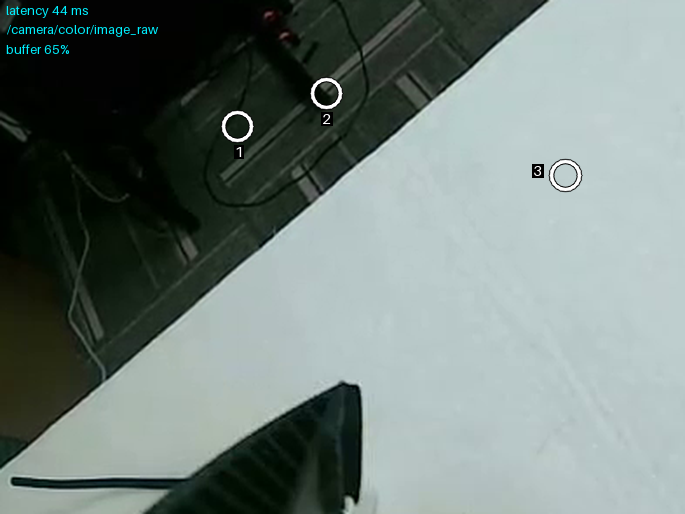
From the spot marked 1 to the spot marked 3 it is 1.3 metres.
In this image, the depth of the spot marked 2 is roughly 1.5 metres.
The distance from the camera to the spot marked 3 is 0.3 metres.
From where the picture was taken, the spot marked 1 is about 1.6 metres away.
